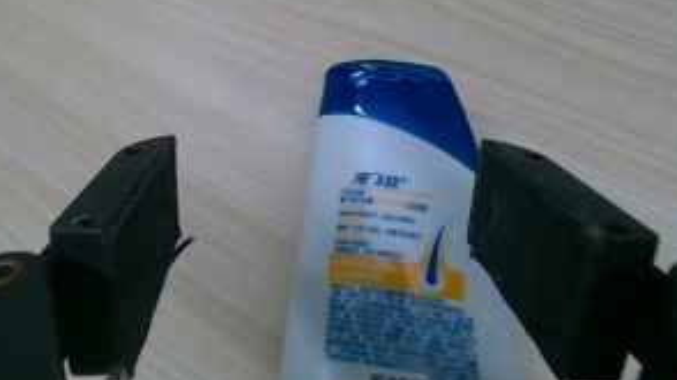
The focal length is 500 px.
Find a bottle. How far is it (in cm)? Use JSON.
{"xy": [399, 342], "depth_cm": 12.0}
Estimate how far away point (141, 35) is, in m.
0.216
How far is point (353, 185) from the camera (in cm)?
13.9
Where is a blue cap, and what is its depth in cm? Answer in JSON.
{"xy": [399, 93], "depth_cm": 15.1}
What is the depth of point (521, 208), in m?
0.082
